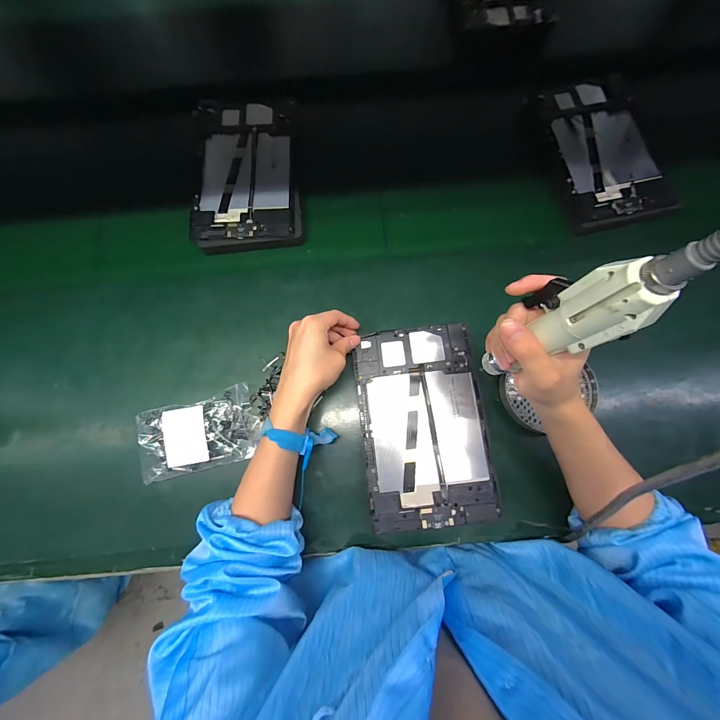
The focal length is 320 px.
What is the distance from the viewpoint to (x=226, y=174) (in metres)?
0.490

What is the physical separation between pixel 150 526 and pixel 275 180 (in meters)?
0.504

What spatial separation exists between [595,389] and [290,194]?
0.495 metres

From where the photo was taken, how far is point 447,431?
0.397 metres

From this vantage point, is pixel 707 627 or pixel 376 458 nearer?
pixel 707 627

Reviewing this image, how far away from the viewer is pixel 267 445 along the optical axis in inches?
13.35

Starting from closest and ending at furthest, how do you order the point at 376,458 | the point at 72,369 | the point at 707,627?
the point at 707,627 < the point at 376,458 < the point at 72,369

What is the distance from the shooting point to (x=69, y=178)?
902mm

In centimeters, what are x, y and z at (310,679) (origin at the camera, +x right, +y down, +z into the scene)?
(-3.7, 23.6, 24.0)

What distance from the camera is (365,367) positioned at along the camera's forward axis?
0.416 meters

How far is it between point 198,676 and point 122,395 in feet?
1.131

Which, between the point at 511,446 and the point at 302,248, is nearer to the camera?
the point at 511,446

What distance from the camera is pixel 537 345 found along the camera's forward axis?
0.815ft

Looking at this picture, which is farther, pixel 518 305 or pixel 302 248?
pixel 302 248

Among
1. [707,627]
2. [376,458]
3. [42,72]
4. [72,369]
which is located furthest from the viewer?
[42,72]

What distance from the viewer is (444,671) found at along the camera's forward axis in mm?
234

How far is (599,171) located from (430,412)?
1.448 ft

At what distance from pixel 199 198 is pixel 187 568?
485mm

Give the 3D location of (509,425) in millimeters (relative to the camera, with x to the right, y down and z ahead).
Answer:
(197, 86, 426)

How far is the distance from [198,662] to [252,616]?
0.048m

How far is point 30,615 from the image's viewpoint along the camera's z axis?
1.944 ft

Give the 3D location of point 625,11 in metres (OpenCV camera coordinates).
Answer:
(0.639, -0.839, 0.779)

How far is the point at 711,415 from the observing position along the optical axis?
0.416 meters
